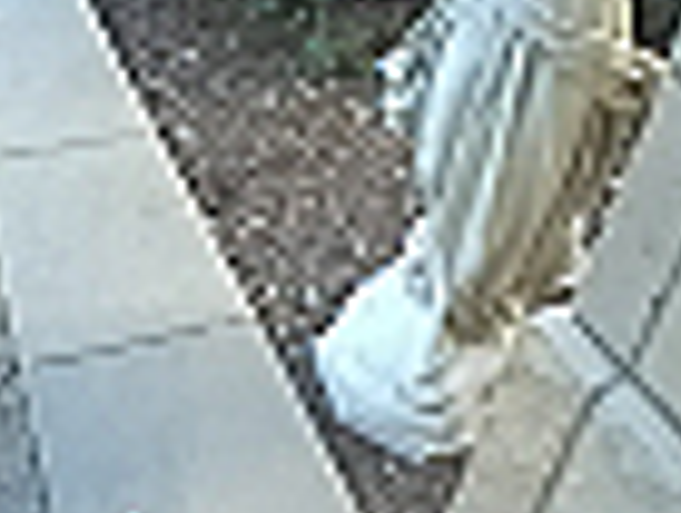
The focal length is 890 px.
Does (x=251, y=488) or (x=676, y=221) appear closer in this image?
(x=676, y=221)

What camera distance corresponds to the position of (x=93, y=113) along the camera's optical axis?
210.1 cm

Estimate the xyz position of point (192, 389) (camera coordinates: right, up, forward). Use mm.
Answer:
(-270, -241, 1628)

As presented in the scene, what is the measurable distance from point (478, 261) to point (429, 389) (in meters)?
0.266

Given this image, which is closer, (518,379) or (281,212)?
(518,379)

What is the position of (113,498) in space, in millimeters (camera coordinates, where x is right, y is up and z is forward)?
(-371, -394, 1463)

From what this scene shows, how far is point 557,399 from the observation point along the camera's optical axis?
97.0 centimetres

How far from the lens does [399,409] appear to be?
5.126ft

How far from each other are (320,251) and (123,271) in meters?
0.416

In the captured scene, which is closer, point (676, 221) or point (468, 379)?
point (676, 221)

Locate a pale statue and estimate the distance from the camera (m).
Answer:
(518, 162), 1.248 m

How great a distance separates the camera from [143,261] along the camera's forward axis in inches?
71.41

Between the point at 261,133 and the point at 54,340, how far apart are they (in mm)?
755

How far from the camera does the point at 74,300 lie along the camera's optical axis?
5.653 feet

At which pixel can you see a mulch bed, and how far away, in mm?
(241,133), 2136 mm

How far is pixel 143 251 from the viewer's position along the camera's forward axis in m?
1.836

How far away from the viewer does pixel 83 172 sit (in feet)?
6.437

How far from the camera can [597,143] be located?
1.227 metres

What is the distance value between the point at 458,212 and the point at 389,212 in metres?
0.654
